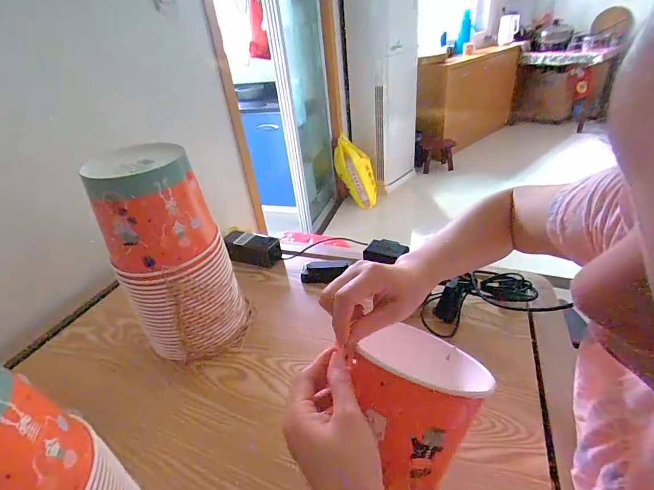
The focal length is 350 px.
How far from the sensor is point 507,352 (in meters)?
0.530

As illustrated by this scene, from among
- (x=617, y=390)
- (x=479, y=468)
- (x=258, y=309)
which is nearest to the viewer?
(x=617, y=390)

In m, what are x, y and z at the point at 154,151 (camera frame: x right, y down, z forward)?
(-0.246, -0.133, 0.497)

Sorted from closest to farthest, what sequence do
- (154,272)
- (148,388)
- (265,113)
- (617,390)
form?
(617,390), (154,272), (148,388), (265,113)

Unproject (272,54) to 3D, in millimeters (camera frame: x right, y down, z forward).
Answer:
(-362, -1252, 2301)

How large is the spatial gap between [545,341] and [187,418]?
1.902 ft

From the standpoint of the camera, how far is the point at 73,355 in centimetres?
59.5

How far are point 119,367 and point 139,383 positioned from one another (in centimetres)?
5.8

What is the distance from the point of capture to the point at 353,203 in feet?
9.169

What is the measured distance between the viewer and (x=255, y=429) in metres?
0.458

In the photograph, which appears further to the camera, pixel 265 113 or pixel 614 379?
pixel 265 113

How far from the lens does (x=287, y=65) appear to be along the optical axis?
2.156 metres

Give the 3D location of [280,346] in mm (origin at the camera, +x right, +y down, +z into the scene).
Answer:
(-77, 167, 574)

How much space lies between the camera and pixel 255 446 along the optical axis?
0.439 m

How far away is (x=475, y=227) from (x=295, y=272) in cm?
39.6

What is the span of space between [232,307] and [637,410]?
1.653ft

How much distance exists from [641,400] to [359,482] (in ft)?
0.931

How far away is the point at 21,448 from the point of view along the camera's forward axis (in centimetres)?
25.6

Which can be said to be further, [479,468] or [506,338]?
[506,338]

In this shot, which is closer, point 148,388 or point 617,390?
point 617,390

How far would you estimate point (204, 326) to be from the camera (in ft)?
1.765

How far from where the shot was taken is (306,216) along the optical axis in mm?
2685

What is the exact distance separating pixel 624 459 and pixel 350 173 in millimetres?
2453
